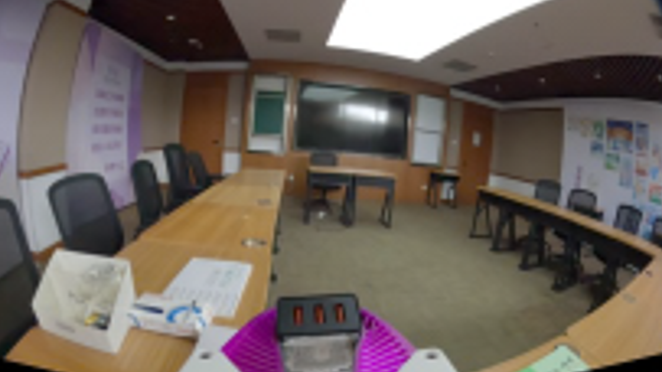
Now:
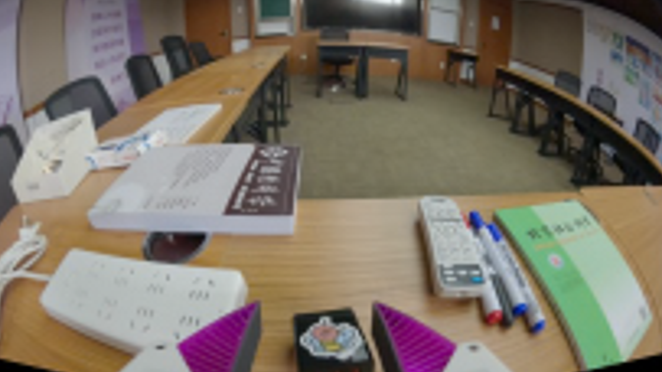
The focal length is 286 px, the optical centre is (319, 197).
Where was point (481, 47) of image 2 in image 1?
[461, 165]
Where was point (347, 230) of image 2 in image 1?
out of view
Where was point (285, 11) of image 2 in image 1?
[277, 128]
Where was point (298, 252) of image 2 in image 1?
out of view
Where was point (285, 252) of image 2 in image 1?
out of view
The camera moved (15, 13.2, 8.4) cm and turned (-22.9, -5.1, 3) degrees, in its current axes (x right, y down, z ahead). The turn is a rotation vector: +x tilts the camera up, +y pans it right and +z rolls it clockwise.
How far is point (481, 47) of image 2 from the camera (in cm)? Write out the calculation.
In image 1: (461, 165)
Lens distortion: too large to triangulate
Depth ≈ 489.8 cm
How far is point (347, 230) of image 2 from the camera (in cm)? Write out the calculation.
In image 1: out of view, so can't triangulate
Depth ≈ 30.4 cm
